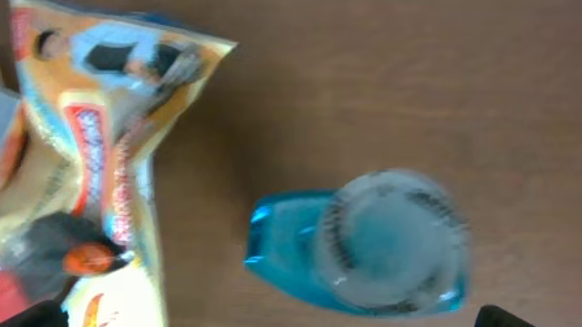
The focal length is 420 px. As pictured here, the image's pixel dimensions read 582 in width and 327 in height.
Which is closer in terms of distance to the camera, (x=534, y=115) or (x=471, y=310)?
(x=471, y=310)

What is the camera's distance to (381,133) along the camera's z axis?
11.03 inches

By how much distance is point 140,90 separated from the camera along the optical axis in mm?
207

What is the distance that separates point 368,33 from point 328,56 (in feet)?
0.11

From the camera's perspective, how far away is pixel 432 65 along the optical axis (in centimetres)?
29.2

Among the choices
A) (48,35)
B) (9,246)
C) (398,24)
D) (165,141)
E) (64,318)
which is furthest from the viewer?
(398,24)

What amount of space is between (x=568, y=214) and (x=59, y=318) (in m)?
0.29

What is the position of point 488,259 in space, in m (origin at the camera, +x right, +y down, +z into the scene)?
(0.120, 0.059, 0.262)

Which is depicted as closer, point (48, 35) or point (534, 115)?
point (48, 35)

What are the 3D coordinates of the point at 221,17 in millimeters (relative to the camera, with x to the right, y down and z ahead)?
(-50, -104, 300)

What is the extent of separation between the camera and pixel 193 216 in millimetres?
266

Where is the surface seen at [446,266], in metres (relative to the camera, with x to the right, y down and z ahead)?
(0.033, 0.022, 0.091)

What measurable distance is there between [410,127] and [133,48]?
0.18m

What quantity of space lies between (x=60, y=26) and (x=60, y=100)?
0.131ft

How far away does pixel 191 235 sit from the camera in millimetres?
264

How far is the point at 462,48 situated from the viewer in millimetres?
295

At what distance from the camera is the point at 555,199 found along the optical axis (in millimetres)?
271

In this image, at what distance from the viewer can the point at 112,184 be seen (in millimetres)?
203

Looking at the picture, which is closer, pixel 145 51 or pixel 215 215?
pixel 145 51

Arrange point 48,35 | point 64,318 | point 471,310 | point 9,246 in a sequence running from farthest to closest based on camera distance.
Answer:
point 471,310, point 48,35, point 9,246, point 64,318

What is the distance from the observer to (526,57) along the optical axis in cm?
29.4

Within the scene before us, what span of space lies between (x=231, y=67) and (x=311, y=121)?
0.220 ft

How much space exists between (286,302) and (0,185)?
0.582 feet
